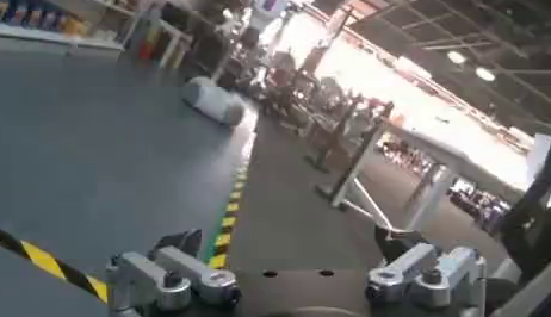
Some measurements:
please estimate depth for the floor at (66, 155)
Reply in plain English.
The camera is separated from the floor at (66, 155) by 5.0ft.

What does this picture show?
It shows a tilted view of a large indoor space with a grey-blue floor, striped floor tape, tables and shelves, with gripper parts along the bottom edge.

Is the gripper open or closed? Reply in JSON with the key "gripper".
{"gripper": "open"}

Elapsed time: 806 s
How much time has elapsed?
The elapsed time is 806 seconds.

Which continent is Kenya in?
Africa

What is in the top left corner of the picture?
It is a shelf with colourful items on it.

